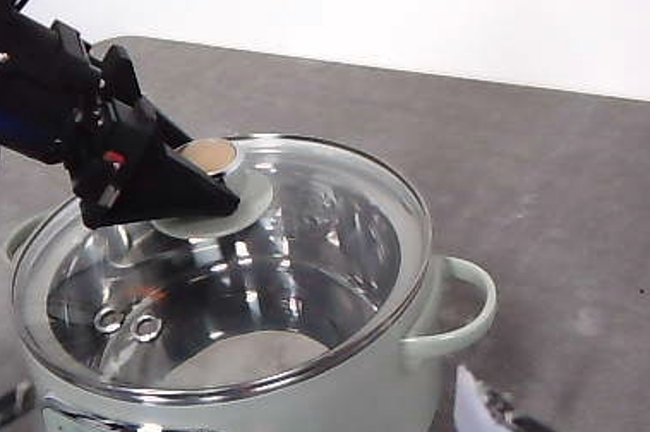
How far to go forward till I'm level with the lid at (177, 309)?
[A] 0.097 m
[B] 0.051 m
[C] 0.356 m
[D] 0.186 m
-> C
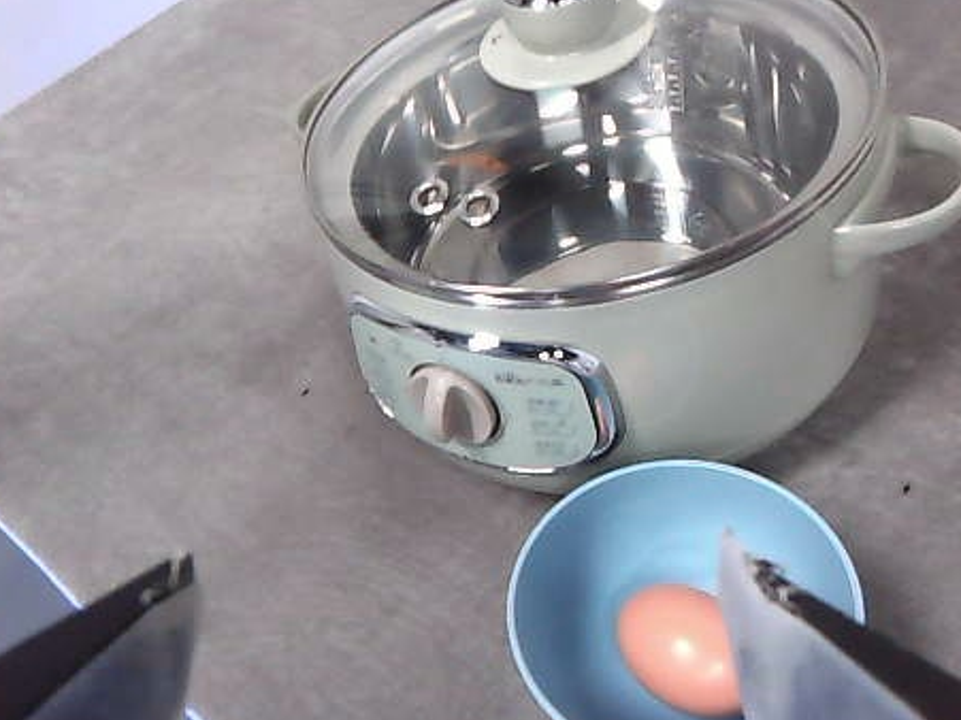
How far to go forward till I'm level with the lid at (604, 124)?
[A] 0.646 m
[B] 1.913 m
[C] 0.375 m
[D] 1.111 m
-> C
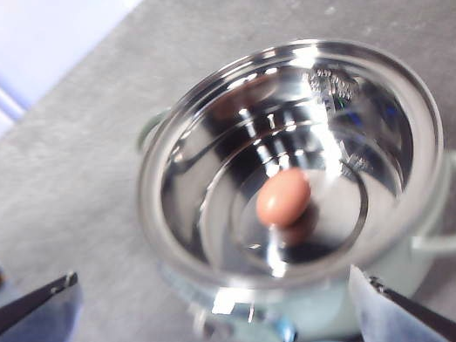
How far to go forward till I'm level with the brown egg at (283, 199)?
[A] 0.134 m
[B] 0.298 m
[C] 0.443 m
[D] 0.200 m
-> D
